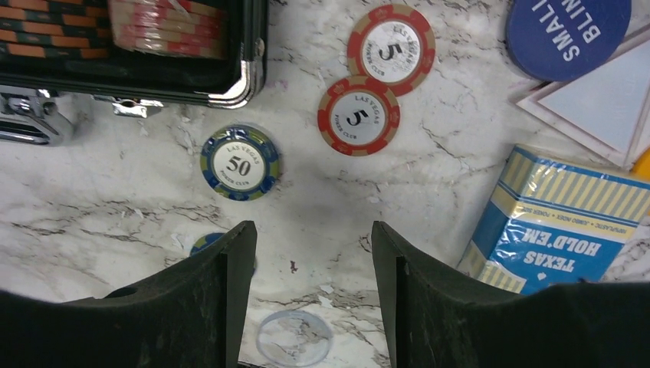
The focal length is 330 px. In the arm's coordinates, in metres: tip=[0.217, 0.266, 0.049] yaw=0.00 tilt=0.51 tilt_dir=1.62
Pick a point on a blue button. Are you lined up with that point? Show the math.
Blue button: pixel (565, 34)
Where the gripper would land: (319, 196)
Gap right in the picture ≈ 0.107 m
Gap up in the picture ≈ 0.080 m
Picture right, in the arm's axes = (cos(yaw), sin(yaw)) = (cos(0.00), sin(0.00)) = (1.000, 0.000)
Picture up, in the arm's axes = (-sin(yaw), cos(yaw)) = (0.000, 1.000)
Move = gap right × picture right + gap up × picture up = 0.107 × (1.000, 0.000) + 0.080 × (0.000, 1.000) = (0.107, 0.080) m
Goal = tip + move = (0.217, 0.266) + (0.107, 0.080) = (0.324, 0.346) m
Distance to move = √(0.107² + 0.080²) = 0.134 m
Lined up (within 0.02 m)? 0.134 ≥ 0.02, so no
